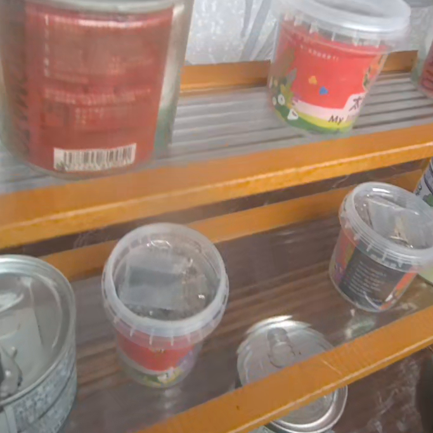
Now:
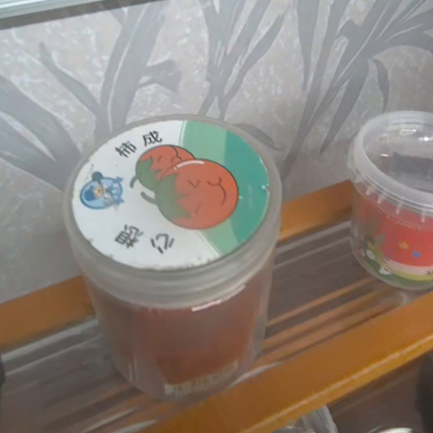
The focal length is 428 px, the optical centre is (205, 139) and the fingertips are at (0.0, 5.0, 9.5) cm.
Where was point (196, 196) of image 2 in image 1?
out of view
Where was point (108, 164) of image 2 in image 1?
out of view
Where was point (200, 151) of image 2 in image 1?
out of view
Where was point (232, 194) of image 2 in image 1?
out of view
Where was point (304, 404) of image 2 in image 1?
[200, 192]
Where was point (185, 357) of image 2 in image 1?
[80, 106]
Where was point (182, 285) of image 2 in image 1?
out of view
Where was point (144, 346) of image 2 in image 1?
[36, 72]
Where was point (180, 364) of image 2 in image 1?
[74, 115]
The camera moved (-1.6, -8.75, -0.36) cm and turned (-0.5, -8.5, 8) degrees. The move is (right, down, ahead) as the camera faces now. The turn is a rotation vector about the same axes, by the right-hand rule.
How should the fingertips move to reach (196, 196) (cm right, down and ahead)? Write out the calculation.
Match in image 1: out of view, so can't triangulate
Estimated depth ≈ 15.9 cm
Right of the camera = (x - centre x) · depth / focal length = (196 - 205) · 15.9 / 428 = -0.3 cm
Down from the camera = (y - centre y) · depth / focal length = (196 - 139) · 15.9 / 428 = 2.1 cm
Offset = (right, down, depth) - fingertips = (-0.3, 2.1, 15.9) - (0.0, 5.0, 9.5) = (-0.3, -2.9, 6.4) cm
Between the fingers? no
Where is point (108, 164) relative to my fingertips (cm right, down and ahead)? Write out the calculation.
Match in image 1: out of view, so can't triangulate
Estimated depth ≈ 17.3 cm
Right of the camera = (x - centre x) · depth / focal length = (108 - 205) · 17.3 / 428 = -3.9 cm
Down from the camera = (y - centre y) · depth / focal length = (164 - 139) · 17.3 / 428 = 1.0 cm
Offset = (right, down, depth) - fingertips = (-3.9, 1.0, 17.3) - (0.0, 5.0, 9.5) = (-3.9, -4.0, 7.8) cm
Between the fingers? no
